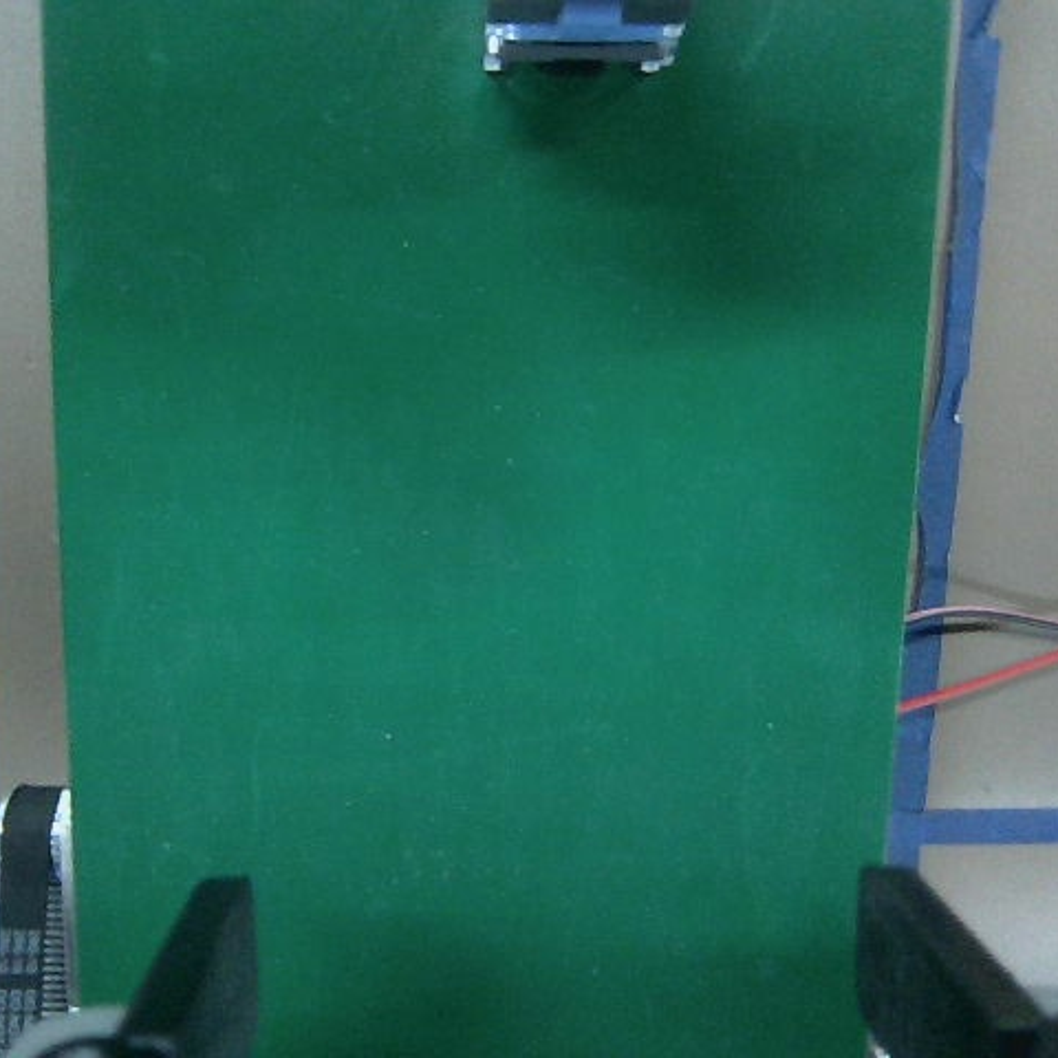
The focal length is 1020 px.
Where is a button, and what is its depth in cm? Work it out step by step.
Pixel: (580, 42)
Edge pixels: (486, 37), (682, 37)
Apparent size = 682 - 486 = 196 px
True size ≈ 3.1 cm
Distance from the camera = focal length · true size / apparent size = 1020 · 3.1 / 196 = 16.1 cm
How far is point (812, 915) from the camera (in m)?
0.189
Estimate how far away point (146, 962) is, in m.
0.186
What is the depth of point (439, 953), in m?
0.189
